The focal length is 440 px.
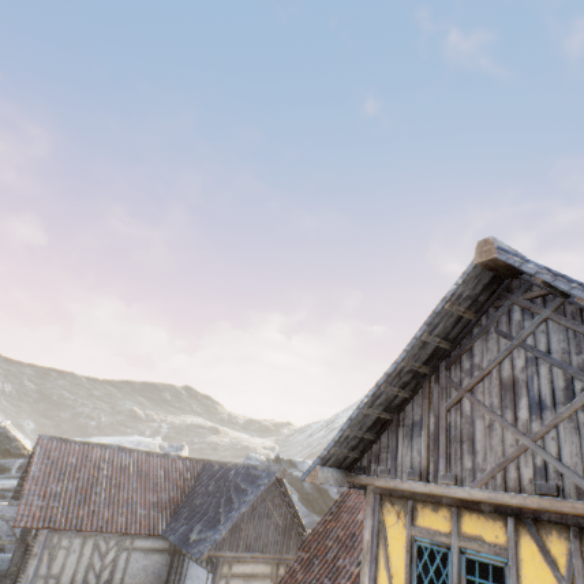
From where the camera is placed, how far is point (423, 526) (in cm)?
608

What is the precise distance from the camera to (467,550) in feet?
17.8

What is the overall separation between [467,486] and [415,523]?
1222 millimetres

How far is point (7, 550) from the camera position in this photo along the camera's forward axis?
2100cm

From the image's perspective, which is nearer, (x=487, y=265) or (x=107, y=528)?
(x=487, y=265)

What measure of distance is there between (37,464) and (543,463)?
19.8 m

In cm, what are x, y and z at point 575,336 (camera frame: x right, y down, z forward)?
(324, 51, 486)

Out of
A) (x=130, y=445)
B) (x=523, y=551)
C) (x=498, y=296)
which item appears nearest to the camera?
(x=523, y=551)

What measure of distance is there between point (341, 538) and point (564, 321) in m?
10.6

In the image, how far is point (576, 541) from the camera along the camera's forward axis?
4452 mm

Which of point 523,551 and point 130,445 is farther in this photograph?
point 130,445

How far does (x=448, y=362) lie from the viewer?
6226mm

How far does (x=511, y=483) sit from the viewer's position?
4.98 metres

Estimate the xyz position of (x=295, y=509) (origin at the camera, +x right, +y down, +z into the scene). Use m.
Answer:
(0.20, 8.51, 17.40)

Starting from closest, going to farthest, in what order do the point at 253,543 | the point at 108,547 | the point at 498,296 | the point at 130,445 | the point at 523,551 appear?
the point at 523,551 → the point at 498,296 → the point at 253,543 → the point at 108,547 → the point at 130,445

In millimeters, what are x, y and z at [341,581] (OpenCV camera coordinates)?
(1297, 7314, 11247)

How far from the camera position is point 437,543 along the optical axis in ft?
19.1

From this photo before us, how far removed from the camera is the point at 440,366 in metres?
6.33

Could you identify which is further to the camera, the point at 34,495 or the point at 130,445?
the point at 130,445

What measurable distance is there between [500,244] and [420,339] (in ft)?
5.38

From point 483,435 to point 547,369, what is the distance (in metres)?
1.16

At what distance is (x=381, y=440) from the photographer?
22.7 ft

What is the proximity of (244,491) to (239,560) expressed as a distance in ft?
7.32
